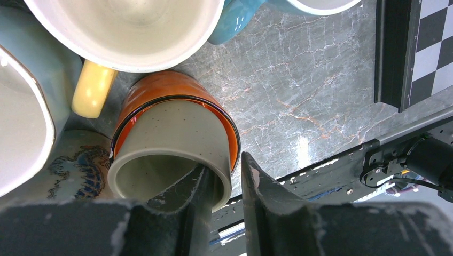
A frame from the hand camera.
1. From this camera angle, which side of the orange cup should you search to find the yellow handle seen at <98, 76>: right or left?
left
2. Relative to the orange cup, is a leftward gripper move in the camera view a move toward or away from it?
toward
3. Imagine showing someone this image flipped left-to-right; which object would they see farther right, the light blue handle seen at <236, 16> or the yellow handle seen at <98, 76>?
the yellow handle
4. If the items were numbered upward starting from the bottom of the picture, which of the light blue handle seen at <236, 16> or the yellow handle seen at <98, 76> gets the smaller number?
the yellow handle
